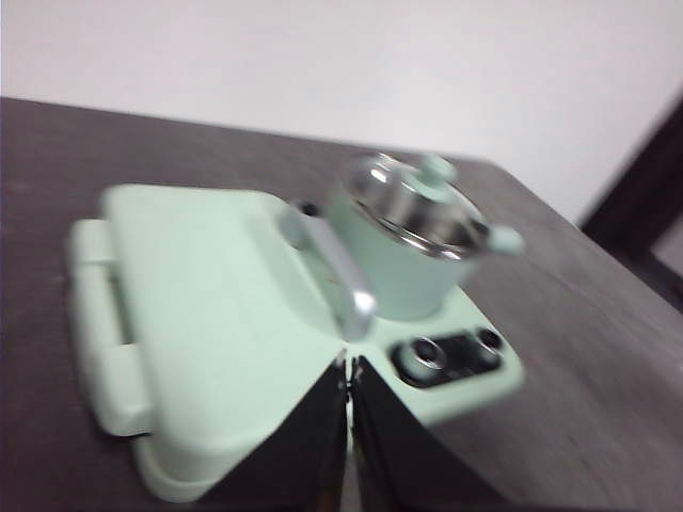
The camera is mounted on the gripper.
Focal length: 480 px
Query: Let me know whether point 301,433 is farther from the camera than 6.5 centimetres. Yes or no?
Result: Yes.
